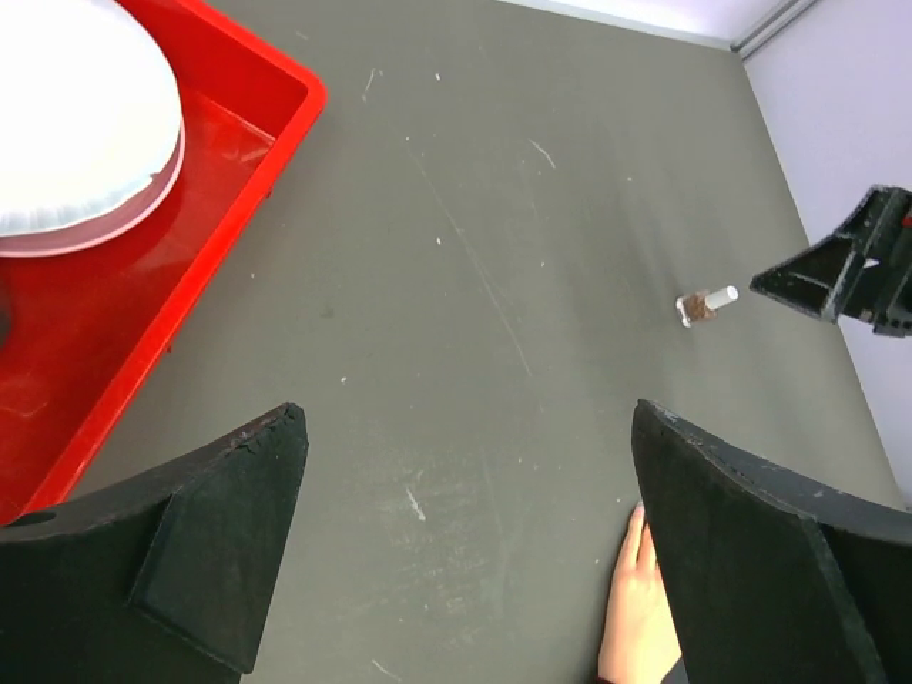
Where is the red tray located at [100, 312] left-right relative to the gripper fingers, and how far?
left: 0.252 metres
